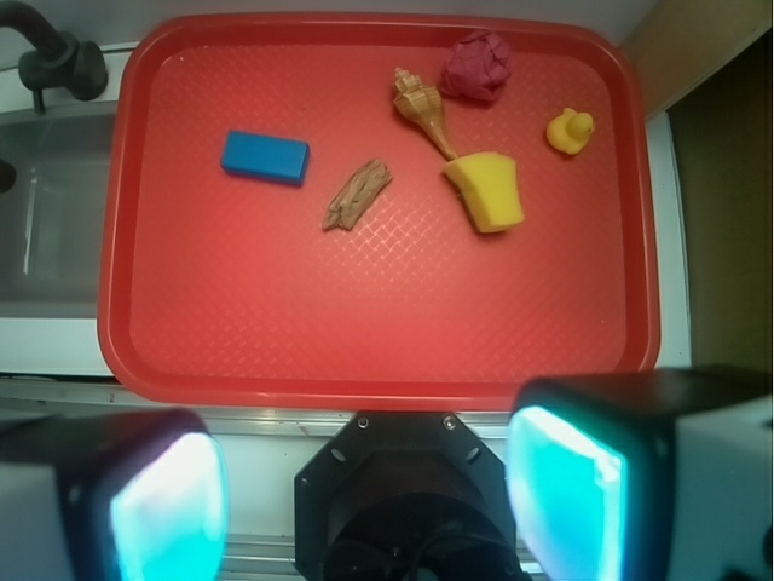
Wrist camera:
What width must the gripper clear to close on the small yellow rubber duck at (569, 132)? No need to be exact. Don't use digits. three centimetres
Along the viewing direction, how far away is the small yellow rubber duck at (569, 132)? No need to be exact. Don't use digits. twenty-nine centimetres
